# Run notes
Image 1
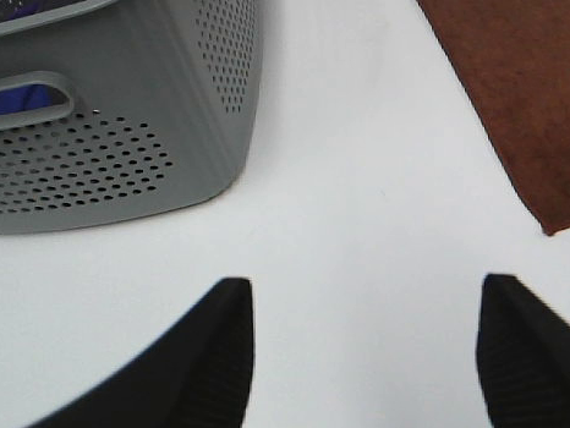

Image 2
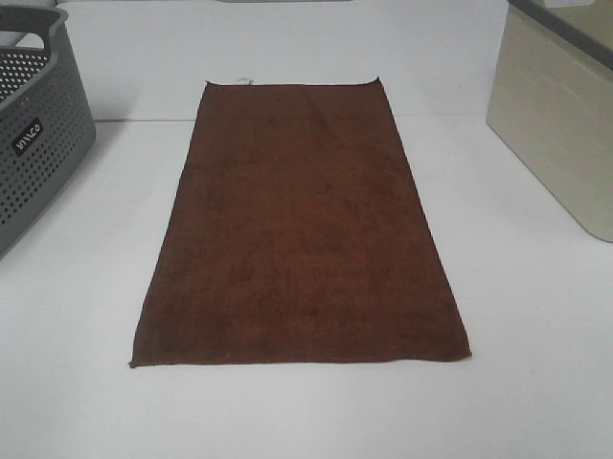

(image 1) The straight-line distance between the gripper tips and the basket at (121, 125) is 303 mm.
